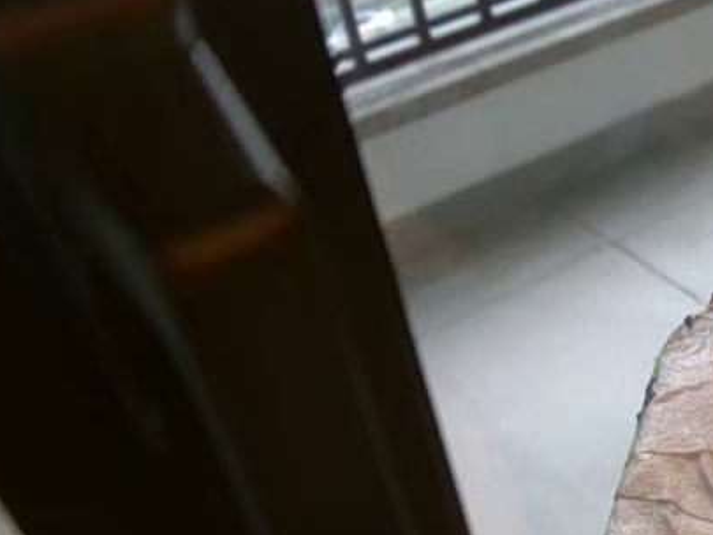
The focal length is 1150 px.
nearer item, the spot at pixel [685, 34] vs the spot at pixel [592, 338] = spot at pixel [592, 338]
Distance (the spot at pixel [631, 249], the spot at pixel [557, 493]) (m) = 0.5
viewer distance to the spot at pixel [557, 493] (m) = 1.5
far object the spot at pixel [618, 284] vs the spot at pixel [500, 469] = spot at pixel [618, 284]
dist the spot at pixel [685, 34] to the spot at pixel [592, 338] (m) = 0.6
